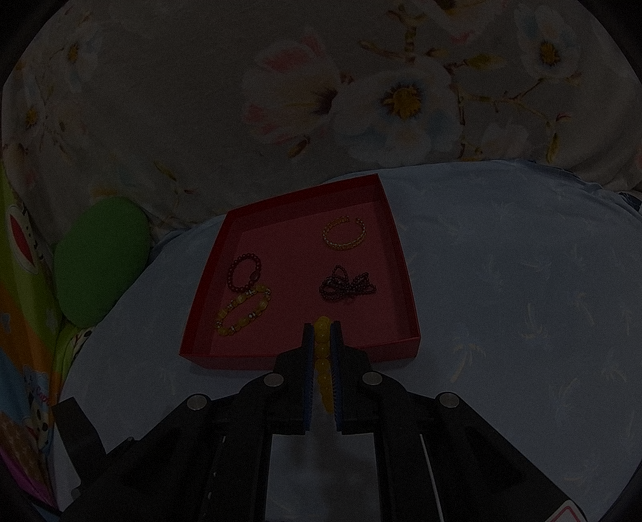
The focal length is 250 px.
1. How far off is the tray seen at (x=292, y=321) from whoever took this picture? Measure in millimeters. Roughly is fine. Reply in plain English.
The range from the camera to the tray seen at (x=292, y=321) is 272 millimeters.
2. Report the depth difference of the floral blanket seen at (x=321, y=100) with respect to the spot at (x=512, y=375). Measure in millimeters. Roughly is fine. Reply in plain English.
From the viewpoint, the floral blanket seen at (x=321, y=100) is farther than the spot at (x=512, y=375) by approximately 164 millimeters.
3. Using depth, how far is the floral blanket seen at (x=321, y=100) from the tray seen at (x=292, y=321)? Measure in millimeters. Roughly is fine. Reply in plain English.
Measured in 3D, the distance from the floral blanket seen at (x=321, y=100) to the tray seen at (x=292, y=321) is 328 millimeters.
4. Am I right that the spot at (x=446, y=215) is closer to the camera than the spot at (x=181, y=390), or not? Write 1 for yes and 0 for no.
0
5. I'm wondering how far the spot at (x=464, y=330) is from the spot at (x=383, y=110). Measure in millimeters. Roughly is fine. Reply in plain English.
Measured point to point, the spot at (x=383, y=110) and the spot at (x=464, y=330) are 339 millimeters apart.
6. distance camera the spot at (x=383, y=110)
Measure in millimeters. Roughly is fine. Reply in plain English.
The spot at (x=383, y=110) appears at a camera distance of 331 millimeters.
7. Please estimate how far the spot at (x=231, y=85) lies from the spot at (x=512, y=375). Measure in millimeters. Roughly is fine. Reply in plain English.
In the real scene, the spot at (x=231, y=85) and the spot at (x=512, y=375) are separated by 514 millimeters, point to point.
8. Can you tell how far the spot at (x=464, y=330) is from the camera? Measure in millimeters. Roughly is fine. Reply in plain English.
Seen from the camera, the spot at (x=464, y=330) lies at a depth of 209 millimeters.
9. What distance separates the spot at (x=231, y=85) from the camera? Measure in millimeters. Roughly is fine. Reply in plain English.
Looking through the camera, the spot at (x=231, y=85) is about 293 millimeters away.
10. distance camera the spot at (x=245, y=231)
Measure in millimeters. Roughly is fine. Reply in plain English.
The camera is separated from the spot at (x=245, y=231) by 404 millimeters.
